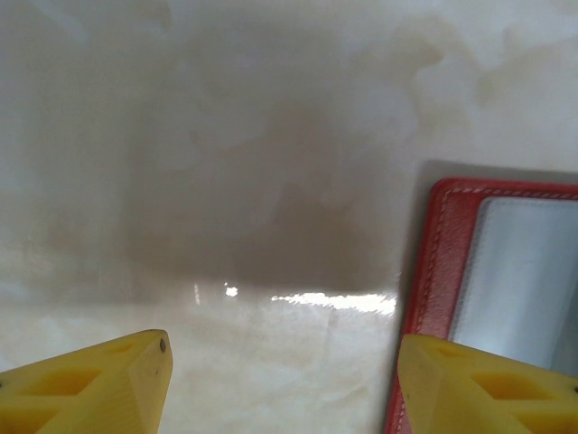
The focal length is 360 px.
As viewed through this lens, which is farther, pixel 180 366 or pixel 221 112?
pixel 180 366

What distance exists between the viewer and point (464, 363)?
0.239 ft

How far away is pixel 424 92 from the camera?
9.5cm

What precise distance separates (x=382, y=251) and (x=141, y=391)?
0.242ft

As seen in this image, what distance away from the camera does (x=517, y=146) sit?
3.95 inches

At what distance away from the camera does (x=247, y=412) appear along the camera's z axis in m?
0.124

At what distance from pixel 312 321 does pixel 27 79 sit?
0.341ft

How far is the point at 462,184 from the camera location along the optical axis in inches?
3.96

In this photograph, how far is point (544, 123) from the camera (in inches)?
3.89

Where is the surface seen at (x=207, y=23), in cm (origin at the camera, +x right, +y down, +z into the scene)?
(-1.9, -4.9, 8.7)

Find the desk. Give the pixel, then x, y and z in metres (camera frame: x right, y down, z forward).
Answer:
(227, 136), at (-0.015, -0.023, 0.096)

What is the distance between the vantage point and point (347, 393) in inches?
4.85

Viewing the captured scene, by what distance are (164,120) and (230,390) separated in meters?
0.089

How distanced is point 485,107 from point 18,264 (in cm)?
14.1

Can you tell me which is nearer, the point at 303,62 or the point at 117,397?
the point at 117,397

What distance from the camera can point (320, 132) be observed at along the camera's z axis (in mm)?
96

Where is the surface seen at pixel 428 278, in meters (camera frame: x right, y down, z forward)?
(0.043, 0.017, 0.106)

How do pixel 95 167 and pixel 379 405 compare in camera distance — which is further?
pixel 379 405
